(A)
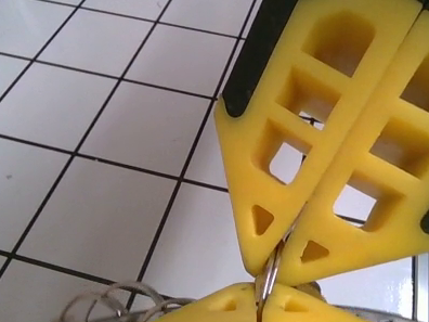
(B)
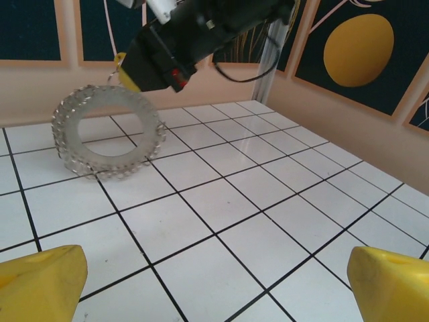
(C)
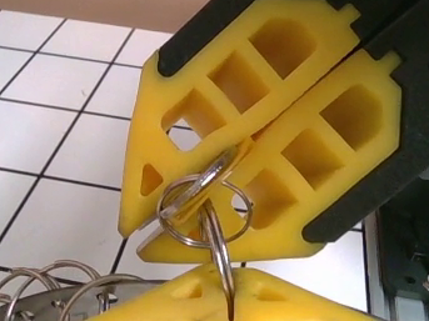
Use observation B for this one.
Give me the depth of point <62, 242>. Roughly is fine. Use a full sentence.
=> Along the camera's viewing axis, point <62, 242> is 32 cm out.
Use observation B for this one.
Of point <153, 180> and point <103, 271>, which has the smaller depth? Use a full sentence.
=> Of point <153, 180> and point <103, 271>, the lower depth value goes to point <103, 271>.
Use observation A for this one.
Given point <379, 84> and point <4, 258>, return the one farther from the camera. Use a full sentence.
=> Comparing how far point <379, 84> and point <4, 258> are from the camera, the farther is point <4, 258>.
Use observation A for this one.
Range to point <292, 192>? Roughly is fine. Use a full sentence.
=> The camera's distance to point <292, 192> comes out to 8 cm.
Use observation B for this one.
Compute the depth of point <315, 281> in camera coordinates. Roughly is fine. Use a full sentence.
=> The z-distance from the camera to point <315, 281> is 34 cm.
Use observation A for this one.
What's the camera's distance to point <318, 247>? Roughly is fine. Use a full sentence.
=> The photo places point <318, 247> at a depth of 9 cm.
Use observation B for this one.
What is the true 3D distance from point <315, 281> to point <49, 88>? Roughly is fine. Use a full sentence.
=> As the crow flies, point <315, 281> to point <49, 88> is 60 cm.
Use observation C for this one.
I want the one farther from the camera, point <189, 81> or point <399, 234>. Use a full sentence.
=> In terms of distance to the camera, between point <189, 81> and point <399, 234> the larger belongs to point <399, 234>.
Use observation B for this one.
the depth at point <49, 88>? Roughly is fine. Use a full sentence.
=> The z-distance from the camera to point <49, 88> is 55 cm.
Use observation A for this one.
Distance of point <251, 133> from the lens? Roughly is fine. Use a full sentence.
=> The distance from the camera to point <251, 133> is 9 cm.
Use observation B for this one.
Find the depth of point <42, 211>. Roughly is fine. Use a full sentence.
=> Seen from the camera, point <42, 211> lies at a depth of 35 cm.
